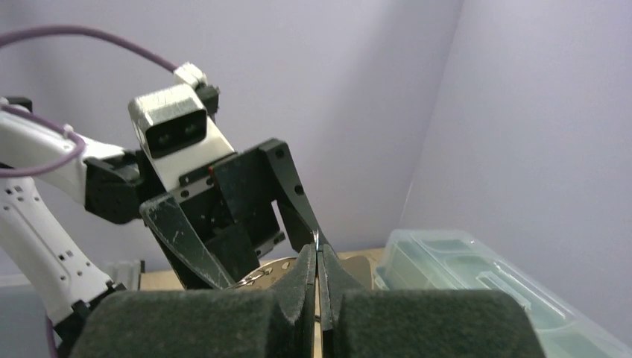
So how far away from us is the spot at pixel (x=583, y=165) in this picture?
Close to 60.6 centimeters.
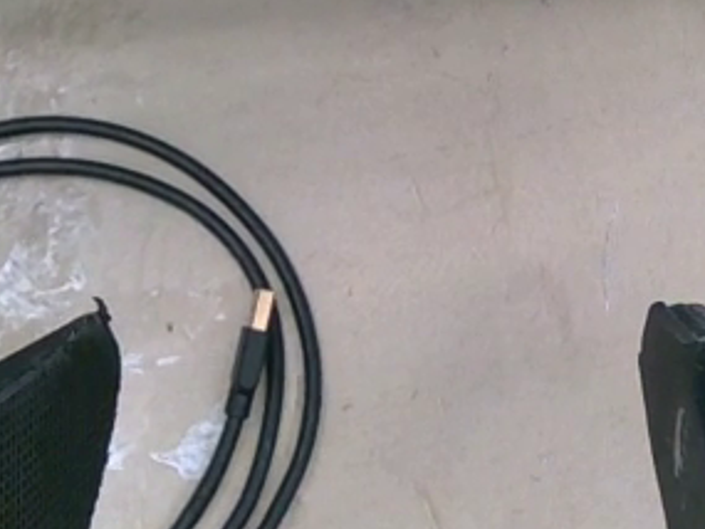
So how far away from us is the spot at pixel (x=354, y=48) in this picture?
Close to 36.1 centimeters.
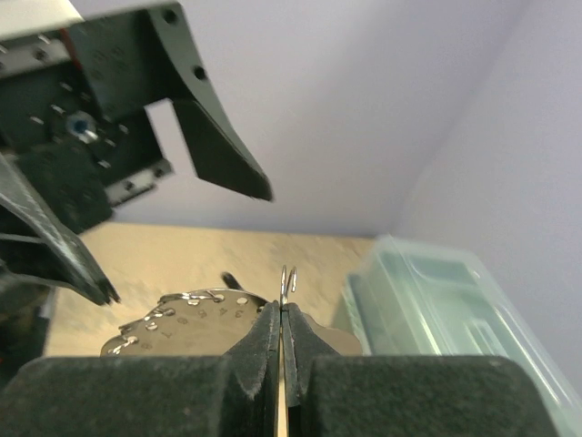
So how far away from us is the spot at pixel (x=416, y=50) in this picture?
Close to 74.2 centimeters.
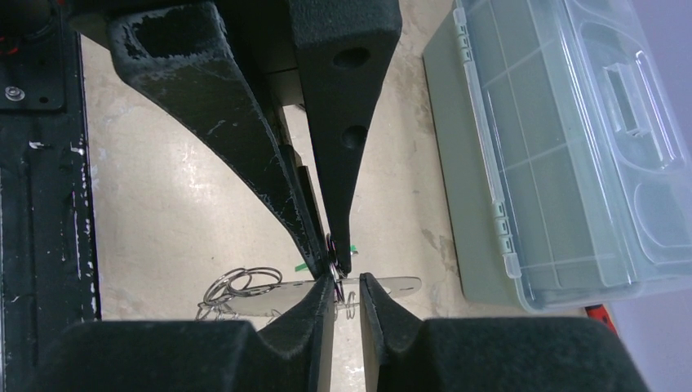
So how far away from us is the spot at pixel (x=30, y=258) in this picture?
Close to 29.8 centimeters.
